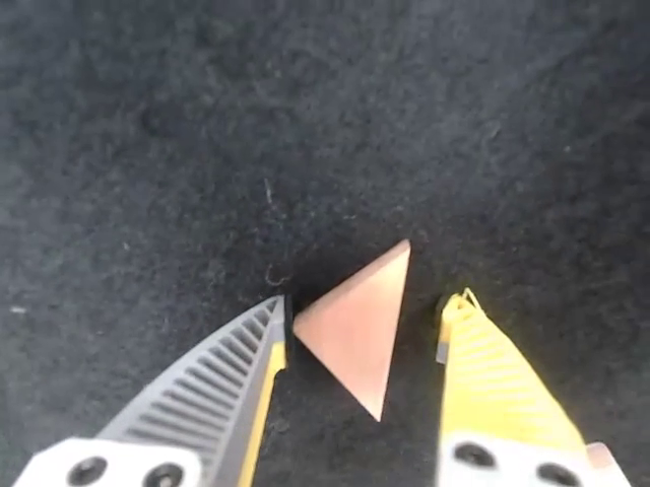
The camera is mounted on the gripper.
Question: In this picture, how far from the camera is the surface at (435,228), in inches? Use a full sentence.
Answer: The camera sees the surface at (435,228) at a depth of 4.7 in.

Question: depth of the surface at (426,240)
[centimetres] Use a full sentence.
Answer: From where the picture was taken, the surface at (426,240) is about 12.0 cm away.

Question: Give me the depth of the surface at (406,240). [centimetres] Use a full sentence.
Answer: The distance from the camera to the surface at (406,240) is 12.1 cm.

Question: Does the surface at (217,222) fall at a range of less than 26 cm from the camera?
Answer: Yes.

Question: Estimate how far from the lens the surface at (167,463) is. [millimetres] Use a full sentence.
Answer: The z-distance from the camera to the surface at (167,463) is 73 mm.

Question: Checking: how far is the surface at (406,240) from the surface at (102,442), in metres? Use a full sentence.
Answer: A straight line from the surface at (406,240) to the surface at (102,442) would be 0.081 m long.

